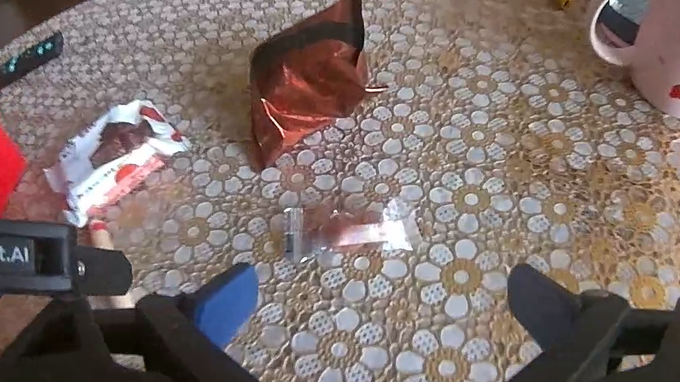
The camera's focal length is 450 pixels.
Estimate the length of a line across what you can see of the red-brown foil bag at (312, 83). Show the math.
Actual span ≈ 5.9 cm
Endpoints: (280, 32), (334, 119)
Span in pixels = sqrt((334 - 280)^2 + (119 - 32)^2) = 102 px
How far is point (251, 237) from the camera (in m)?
0.233
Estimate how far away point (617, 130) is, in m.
0.263
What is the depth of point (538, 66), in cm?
30.4
